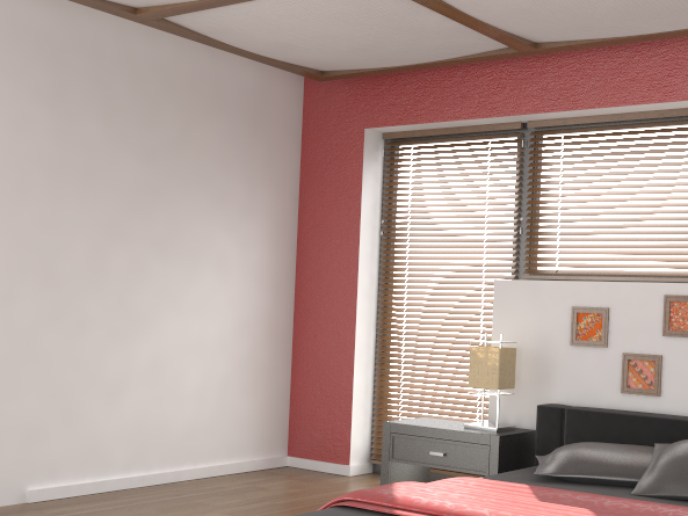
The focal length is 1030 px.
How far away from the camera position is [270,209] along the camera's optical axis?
20.8 feet

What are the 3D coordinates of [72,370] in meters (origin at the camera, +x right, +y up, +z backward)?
(-1.36, -0.57, -5.19)

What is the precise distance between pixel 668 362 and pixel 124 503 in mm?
2739

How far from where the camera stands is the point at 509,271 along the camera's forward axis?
5772mm

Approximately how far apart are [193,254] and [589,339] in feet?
7.36

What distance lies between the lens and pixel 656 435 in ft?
15.4

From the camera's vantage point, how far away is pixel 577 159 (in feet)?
18.5

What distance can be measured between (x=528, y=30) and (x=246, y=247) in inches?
85.9

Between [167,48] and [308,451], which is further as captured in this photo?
[308,451]

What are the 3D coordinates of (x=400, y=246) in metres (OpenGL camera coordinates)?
(0.35, 0.07, -6.26)

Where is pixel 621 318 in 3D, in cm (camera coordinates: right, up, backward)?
(138, -30, -505)

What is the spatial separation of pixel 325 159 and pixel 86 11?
177 cm

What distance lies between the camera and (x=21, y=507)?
4867mm

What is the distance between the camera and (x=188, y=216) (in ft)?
19.1

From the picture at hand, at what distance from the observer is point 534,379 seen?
5.33m

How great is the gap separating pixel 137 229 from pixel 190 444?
1268 mm

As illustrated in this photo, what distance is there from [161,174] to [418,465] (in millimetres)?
2109

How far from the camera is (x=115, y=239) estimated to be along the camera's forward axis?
541 centimetres

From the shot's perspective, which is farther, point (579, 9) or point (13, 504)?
point (13, 504)

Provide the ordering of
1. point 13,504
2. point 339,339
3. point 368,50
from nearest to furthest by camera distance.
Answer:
point 13,504
point 368,50
point 339,339

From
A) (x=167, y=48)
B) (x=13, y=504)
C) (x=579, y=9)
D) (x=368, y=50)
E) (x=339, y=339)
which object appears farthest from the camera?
(x=339, y=339)

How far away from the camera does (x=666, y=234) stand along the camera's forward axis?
208 inches

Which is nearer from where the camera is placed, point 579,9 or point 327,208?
point 579,9
